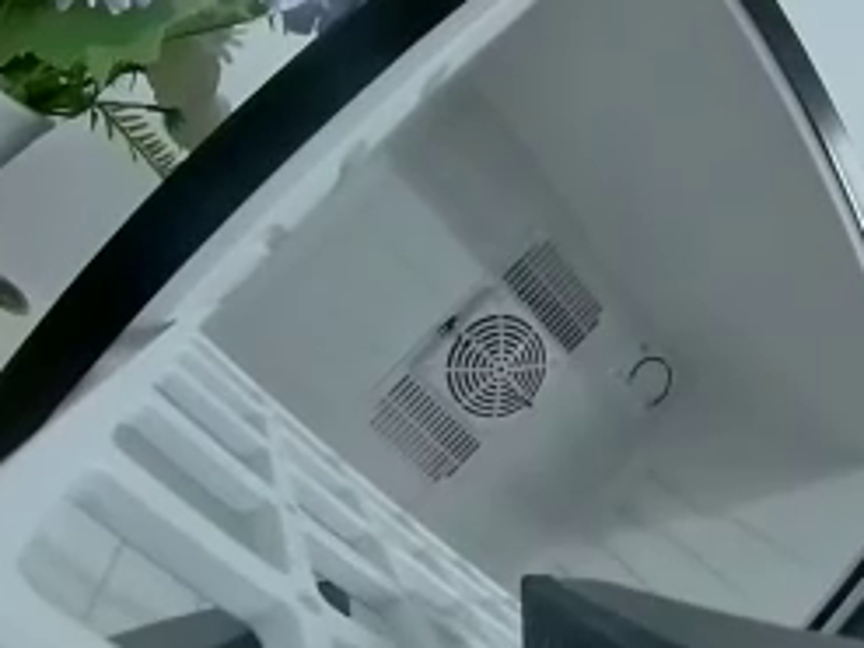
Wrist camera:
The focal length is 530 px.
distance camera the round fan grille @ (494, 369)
0.39m
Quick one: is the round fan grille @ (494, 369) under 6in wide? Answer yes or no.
yes
